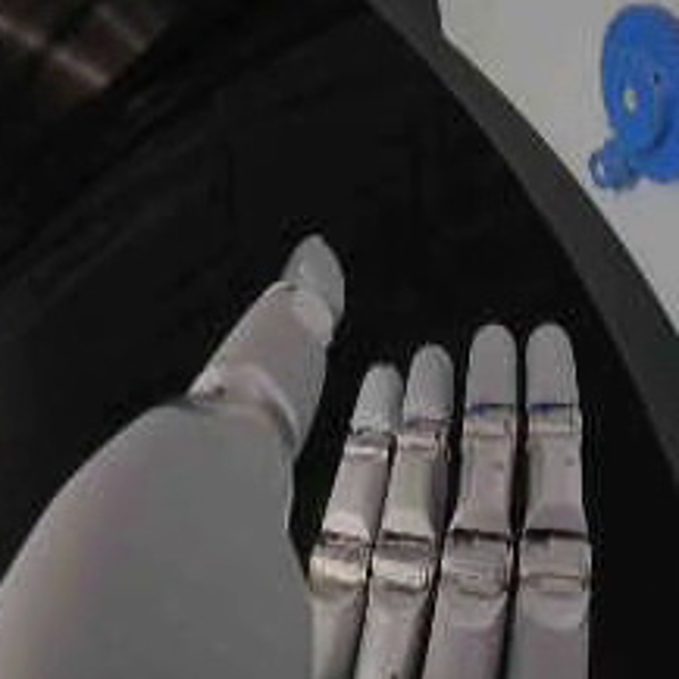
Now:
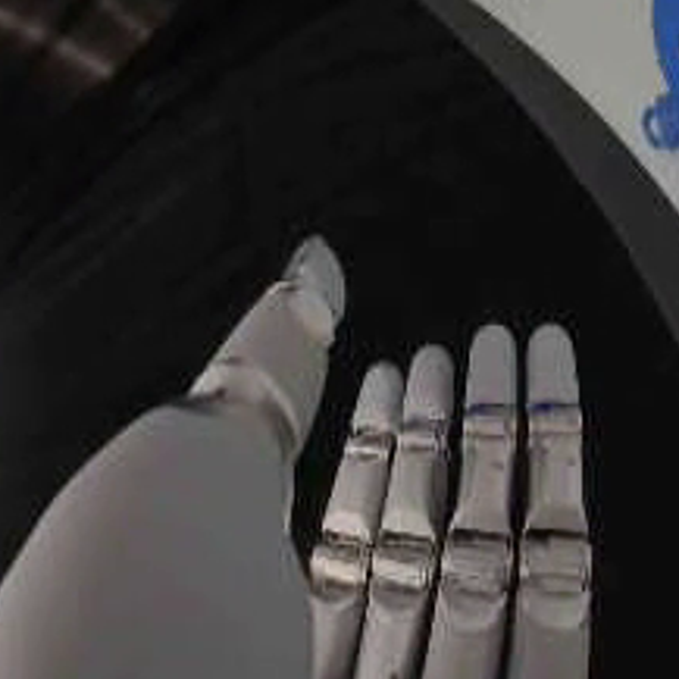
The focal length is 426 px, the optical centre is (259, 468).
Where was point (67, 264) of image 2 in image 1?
[56, 271]
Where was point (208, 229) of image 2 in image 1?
[194, 243]
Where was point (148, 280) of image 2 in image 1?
[135, 290]
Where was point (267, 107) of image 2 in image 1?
[256, 125]
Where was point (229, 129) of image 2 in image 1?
[218, 145]
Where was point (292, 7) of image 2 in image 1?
[283, 27]
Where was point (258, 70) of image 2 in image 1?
[248, 87]
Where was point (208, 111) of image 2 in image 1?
[198, 125]
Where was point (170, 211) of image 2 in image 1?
[158, 223]
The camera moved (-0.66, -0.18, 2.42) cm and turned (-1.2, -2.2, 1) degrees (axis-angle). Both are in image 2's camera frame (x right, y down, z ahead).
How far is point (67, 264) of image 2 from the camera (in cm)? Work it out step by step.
In image 1: (56, 271)
Lens distortion: too large to triangulate
Depth by eye ≈ 132.0 cm
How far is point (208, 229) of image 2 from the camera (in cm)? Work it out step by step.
In image 1: (194, 243)
Lens distortion: too large to triangulate
Depth by eye ≈ 101.6 cm
